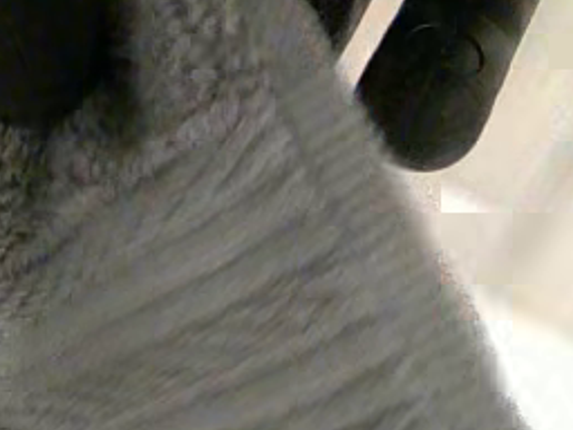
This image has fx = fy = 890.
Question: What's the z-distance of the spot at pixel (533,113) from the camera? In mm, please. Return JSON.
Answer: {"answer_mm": 588}

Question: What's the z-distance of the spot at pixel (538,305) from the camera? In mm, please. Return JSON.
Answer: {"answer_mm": 606}

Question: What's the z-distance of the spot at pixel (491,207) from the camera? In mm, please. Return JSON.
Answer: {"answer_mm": 607}

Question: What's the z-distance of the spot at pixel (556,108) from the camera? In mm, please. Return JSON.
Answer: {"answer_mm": 583}

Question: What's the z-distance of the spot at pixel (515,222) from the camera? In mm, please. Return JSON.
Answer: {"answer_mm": 603}

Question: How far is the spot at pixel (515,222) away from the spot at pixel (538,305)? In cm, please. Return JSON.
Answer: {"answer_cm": 5.5}

